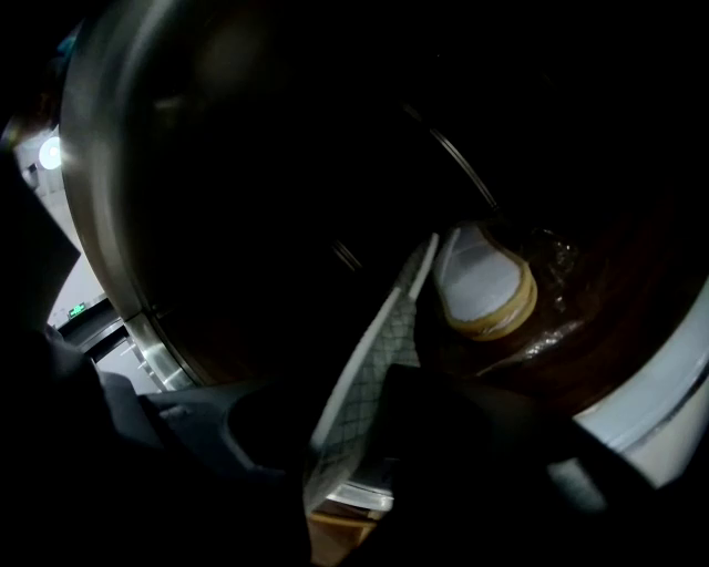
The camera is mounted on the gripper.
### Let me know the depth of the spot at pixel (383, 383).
approximately 9.3 centimetres

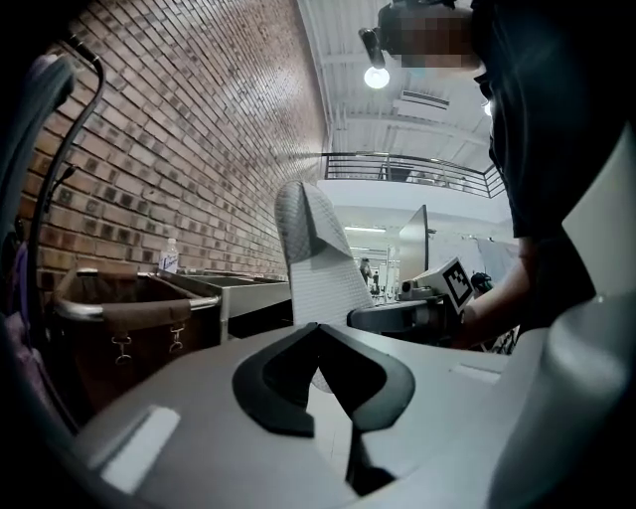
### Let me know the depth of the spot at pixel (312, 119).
approximately 233.1 centimetres

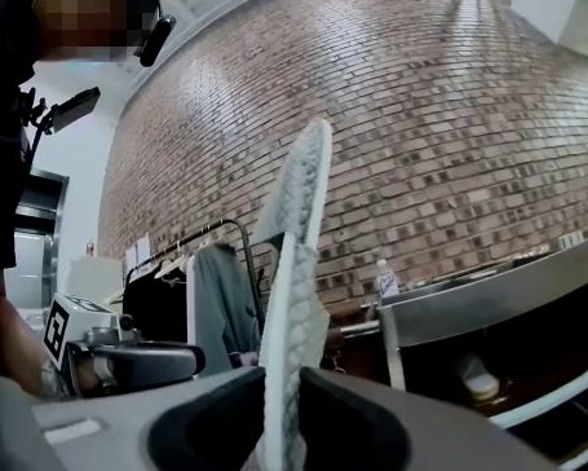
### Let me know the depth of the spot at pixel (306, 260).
approximately 10.5 centimetres

